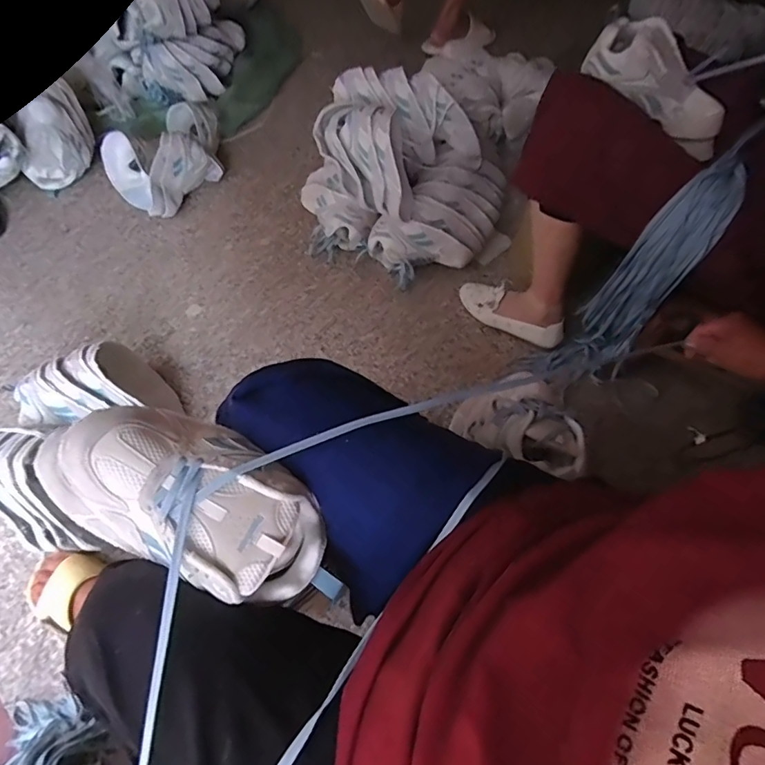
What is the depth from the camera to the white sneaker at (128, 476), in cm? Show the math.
Opposite edges: (51, 431), (318, 567)
True span across the line of sight ≈ 25.5 cm
Span in the image = √((318 - 51)² + (567 - 431)²) = 300 px
Focal length ≈ 490 px
Depth = focal length × true span / span in the image = 490 × 25.5 / 300 = 41.6 cm
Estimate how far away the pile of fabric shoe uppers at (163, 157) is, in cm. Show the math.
Opposite edges: (104, 171), (218, 123)
True span across the line of sight ≈ 31.5 cm
Span in the image = √((218 - 104)² + (171 - 123)²) = 124 px
Depth = focal length × true span / span in the image = 490 × 31.5 / 124 = 124.5 cm
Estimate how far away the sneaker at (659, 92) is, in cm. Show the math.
Opposite edges: (601, 31), (722, 123)
True span across the line of sight ≈ 24.0 cm
Span in the image = √((722 - 601)² + (123 - 31)²) = 152 px
Depth = focal length × true span / span in the image = 490 × 24.0 / 152 = 77.4 cm
